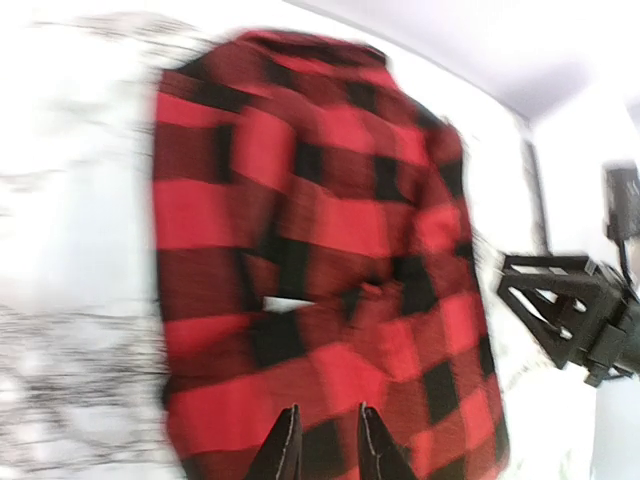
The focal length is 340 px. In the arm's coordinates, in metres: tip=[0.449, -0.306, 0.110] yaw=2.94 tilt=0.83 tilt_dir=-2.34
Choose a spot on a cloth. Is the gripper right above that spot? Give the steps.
Cloth: pixel (307, 184)
Going straight down, the gripper lands at: (256, 387)
Error right in the image: about 0.031 m
Error up in the image: about 0.113 m
Image right, in the arm's axes = (cos(yaw), sin(yaw)) = (cos(2.94), sin(2.94)) = (-0.980, 0.200)
Image up, in the arm's axes = (-sin(yaw), cos(yaw)) = (-0.200, -0.980)
Move = error right * image right + error up * image up = 0.031 * (-0.980, 0.200) + 0.113 * (-0.200, -0.980) = (-0.053, -0.105) m
Goal = tip + move = (0.449, -0.306) + (-0.053, -0.105) = (0.396, -0.411) m
Length of the move = sqrt((-0.053)^2 + (-0.105)^2) = 0.118 m
Lined up (within 0.02 m)? 0.118 >= 0.02, so no
